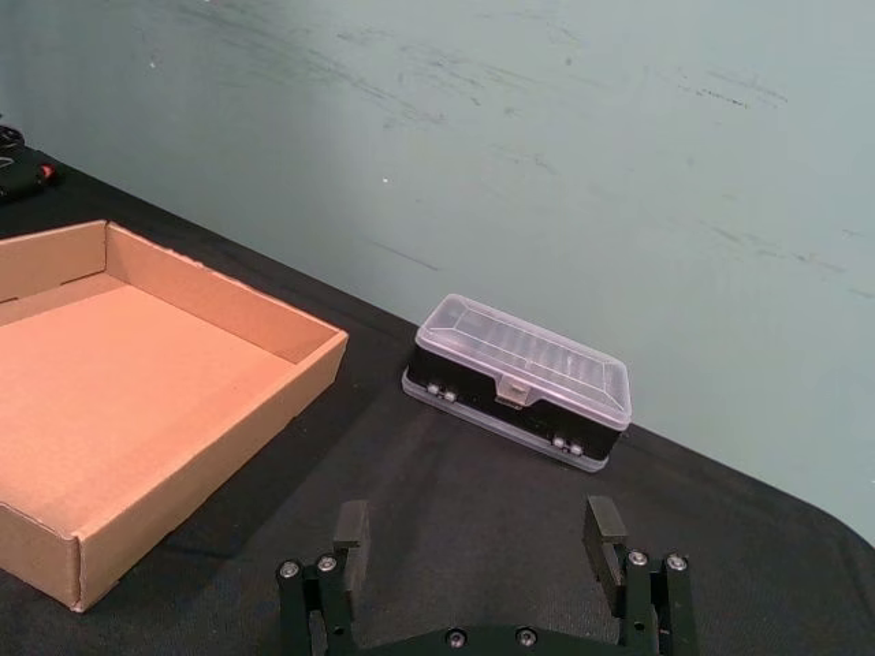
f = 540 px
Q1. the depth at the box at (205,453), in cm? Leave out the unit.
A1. 23.0

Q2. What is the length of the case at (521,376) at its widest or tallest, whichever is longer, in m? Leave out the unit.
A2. 0.151

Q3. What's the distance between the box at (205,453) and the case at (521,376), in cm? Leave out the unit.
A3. 20.4

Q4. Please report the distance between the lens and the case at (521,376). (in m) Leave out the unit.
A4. 0.360

